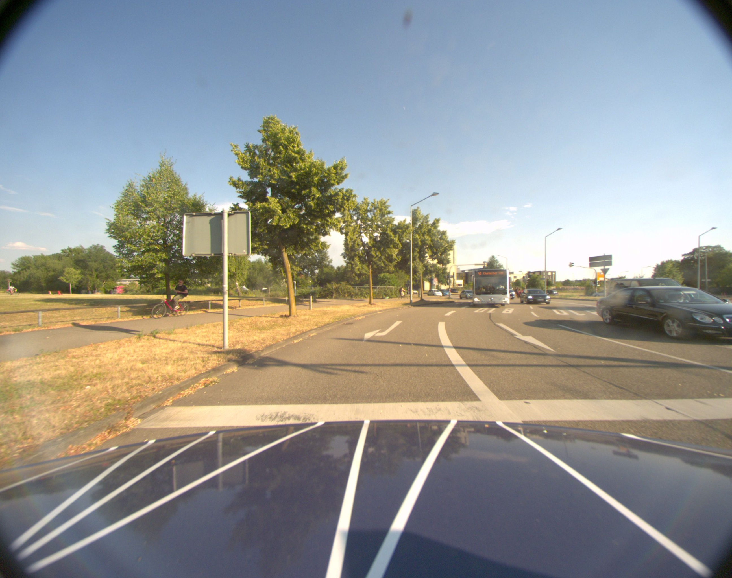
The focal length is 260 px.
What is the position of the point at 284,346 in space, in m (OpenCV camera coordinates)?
(-2.28, 1.49, 7.07)

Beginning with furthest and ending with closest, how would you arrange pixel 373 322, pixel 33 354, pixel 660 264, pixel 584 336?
pixel 660 264, pixel 373 322, pixel 584 336, pixel 33 354

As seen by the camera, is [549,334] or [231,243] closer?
[231,243]

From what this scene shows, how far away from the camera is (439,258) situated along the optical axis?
30.9m

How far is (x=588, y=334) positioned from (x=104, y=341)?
15122mm

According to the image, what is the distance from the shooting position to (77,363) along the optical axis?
18.4ft

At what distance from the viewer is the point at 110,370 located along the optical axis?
5.13 m

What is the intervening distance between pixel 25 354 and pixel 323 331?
24.6 feet

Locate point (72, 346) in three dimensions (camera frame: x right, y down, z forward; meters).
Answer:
(-8.14, 1.50, 7.09)

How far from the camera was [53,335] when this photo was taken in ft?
27.2

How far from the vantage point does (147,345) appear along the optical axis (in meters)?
7.30

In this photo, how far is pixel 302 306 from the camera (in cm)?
2129

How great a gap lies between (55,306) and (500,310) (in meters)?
27.0

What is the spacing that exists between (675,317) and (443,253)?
23216mm

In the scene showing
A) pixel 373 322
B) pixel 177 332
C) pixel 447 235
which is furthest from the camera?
pixel 447 235

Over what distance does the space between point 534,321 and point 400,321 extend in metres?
6.03

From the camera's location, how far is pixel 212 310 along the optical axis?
636 inches

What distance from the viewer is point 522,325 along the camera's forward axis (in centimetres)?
1060

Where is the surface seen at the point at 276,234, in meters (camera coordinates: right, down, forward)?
(-3.77, -2.38, 10.60)

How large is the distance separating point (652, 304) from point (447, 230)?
21213 mm

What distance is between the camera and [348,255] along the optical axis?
22082mm

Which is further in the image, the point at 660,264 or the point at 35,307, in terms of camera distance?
the point at 660,264

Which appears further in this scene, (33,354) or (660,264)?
(660,264)
